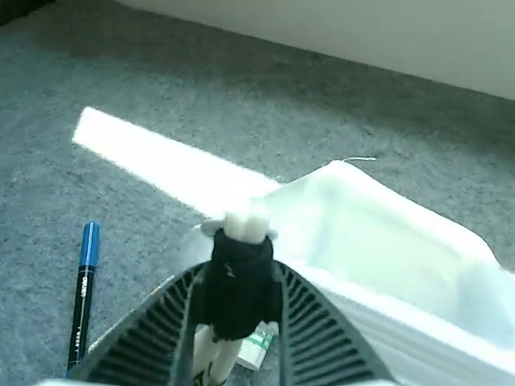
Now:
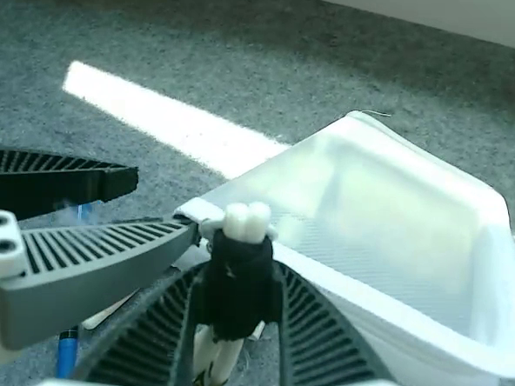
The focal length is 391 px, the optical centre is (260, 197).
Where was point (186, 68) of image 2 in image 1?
[191, 114]
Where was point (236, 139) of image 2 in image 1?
[237, 179]
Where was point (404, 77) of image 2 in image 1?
[394, 123]
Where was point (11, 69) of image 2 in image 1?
[27, 114]
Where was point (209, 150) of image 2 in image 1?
[212, 190]
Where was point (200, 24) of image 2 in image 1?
[205, 75]
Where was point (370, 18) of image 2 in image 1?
[361, 69]
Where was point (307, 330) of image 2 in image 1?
on the gripper
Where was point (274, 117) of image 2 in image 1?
[273, 159]
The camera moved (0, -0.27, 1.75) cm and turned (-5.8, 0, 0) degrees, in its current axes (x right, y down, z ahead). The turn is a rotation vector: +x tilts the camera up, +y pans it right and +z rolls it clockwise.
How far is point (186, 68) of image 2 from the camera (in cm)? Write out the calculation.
Match in image 1: (191, 114)
Lens distortion: small
Corrected for the turn = (191, 114) rotated by (5.8, 0, 0) degrees = (189, 72)
Disparity in y = 72 - 68 = 4 px, too small to triangulate
Depth ≈ 39.4 cm
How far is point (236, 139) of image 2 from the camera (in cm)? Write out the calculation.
Match in image 1: (237, 179)
Lens distortion: small
Corrected for the turn = (237, 179) rotated by (5.8, 0, 0) degrees = (237, 139)
Disparity in x = 237 - 236 = 1 px, too small to triangulate
Depth ≈ 33.6 cm
